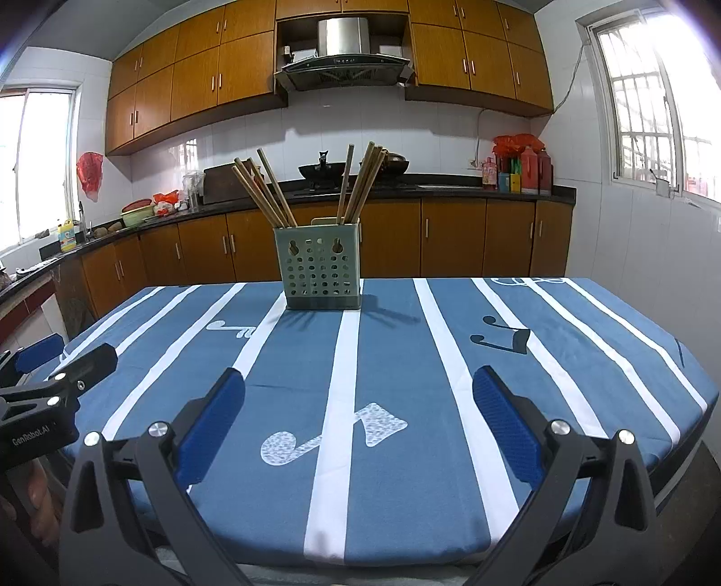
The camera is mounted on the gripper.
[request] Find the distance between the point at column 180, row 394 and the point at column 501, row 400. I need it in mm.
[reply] 335 millimeters
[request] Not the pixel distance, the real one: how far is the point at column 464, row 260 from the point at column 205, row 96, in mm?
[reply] 2100 millimeters
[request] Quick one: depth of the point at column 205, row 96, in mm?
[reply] 1328 millimeters
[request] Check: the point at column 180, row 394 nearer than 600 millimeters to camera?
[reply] Yes
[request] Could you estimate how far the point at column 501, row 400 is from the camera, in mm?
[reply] 86 millimeters
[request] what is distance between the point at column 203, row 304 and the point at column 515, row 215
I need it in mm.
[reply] 1756 millimeters
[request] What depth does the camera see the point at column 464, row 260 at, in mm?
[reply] 1645 millimeters
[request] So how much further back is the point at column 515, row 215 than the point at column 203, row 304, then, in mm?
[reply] 1017 millimeters
